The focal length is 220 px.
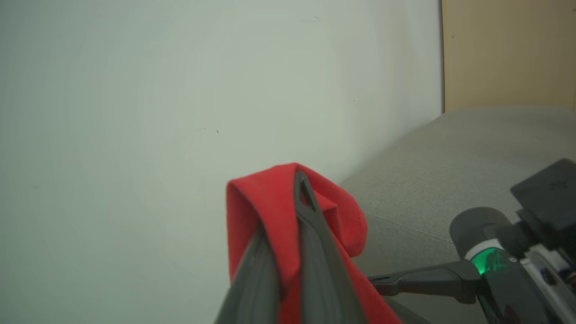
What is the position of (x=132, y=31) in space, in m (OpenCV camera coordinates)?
(-0.327, -0.294, 0.427)

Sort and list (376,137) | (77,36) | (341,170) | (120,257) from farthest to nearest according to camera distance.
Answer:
(376,137) → (341,170) → (120,257) → (77,36)

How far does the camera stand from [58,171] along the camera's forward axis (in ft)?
1.273

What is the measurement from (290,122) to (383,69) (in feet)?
1.934

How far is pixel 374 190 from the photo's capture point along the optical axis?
1.941 ft

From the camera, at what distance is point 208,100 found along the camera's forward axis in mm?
542

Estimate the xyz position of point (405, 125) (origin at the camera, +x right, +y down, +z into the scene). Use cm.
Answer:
(62.4, -25.4, 115.6)

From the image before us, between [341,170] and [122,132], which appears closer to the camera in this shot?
[122,132]

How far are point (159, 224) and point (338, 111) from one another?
27.21 inches

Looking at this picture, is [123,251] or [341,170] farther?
[341,170]

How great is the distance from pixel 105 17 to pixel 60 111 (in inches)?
7.98

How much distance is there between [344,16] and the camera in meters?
0.779

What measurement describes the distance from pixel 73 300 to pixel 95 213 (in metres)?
0.192

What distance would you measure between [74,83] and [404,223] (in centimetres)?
73.2

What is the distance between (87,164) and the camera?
0.415 metres

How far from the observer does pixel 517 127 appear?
0.702m

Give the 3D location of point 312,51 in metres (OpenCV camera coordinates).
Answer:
(0.075, -0.403, 0.714)

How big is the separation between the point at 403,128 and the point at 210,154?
102.3 centimetres

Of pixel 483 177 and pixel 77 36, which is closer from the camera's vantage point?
pixel 77 36

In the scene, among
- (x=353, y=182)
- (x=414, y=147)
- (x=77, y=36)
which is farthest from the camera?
(x=414, y=147)

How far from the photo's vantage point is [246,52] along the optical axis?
0.581 m

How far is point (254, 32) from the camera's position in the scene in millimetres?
585

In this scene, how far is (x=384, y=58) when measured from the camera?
96.6cm
